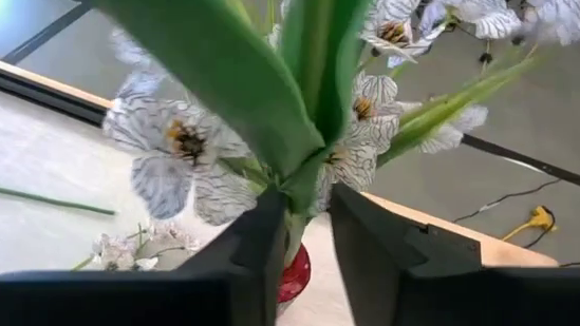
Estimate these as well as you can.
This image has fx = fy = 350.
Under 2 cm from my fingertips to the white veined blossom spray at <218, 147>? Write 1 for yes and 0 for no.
0
